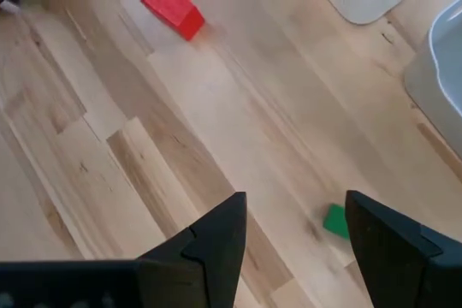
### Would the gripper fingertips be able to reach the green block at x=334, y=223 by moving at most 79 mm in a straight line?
no

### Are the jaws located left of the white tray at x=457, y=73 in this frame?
yes

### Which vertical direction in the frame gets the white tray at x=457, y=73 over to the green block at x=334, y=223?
down

